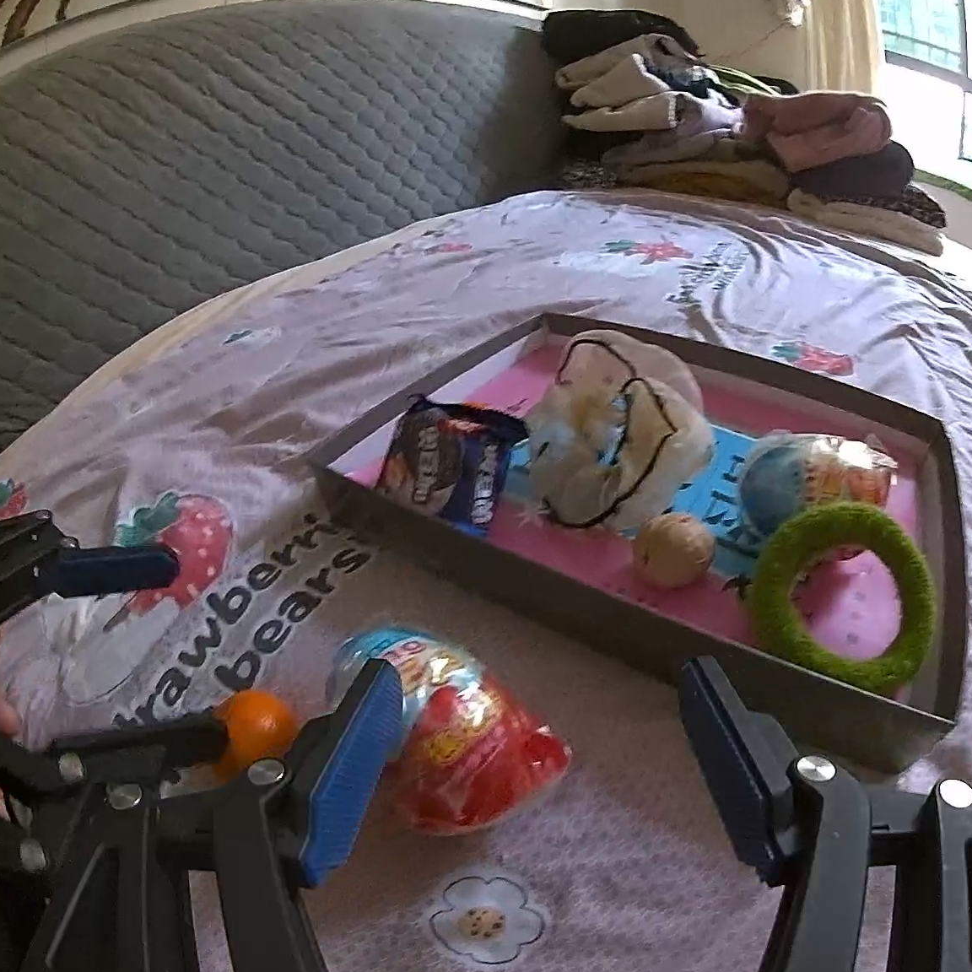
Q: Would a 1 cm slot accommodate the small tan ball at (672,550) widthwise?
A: No
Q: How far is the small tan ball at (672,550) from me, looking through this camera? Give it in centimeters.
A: 19.2 cm
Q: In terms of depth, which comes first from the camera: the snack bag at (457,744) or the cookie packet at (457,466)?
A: The snack bag
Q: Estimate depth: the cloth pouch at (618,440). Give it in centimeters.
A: 23.6 cm
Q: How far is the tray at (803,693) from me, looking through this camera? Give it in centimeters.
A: 14.6 cm
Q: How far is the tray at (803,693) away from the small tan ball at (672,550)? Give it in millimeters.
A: 73 mm
